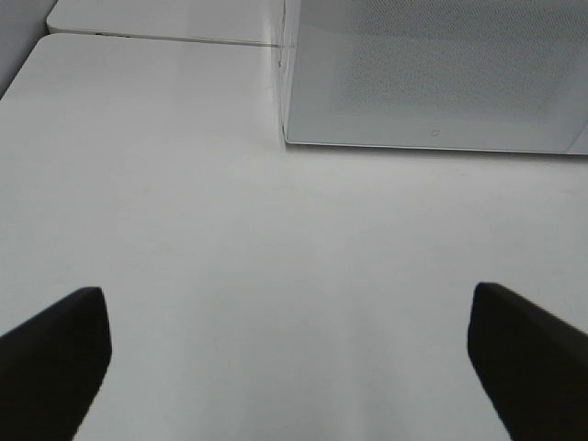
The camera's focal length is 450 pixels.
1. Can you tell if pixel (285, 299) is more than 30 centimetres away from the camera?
yes
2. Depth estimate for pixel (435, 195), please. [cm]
50 centimetres
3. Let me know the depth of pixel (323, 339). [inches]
15 inches
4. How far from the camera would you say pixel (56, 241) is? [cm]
43 centimetres
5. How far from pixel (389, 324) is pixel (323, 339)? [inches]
2 inches
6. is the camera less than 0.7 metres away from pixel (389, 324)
yes
